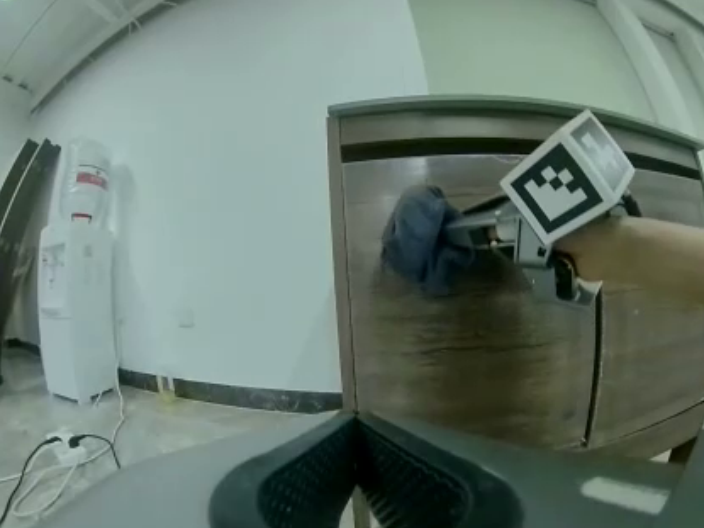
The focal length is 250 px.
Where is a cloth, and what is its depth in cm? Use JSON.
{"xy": [419, 238], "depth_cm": 27.5}
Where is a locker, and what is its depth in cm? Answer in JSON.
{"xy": [484, 353], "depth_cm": 31.0}
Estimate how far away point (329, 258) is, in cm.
87.5
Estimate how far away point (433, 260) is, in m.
0.286
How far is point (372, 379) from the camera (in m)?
0.330
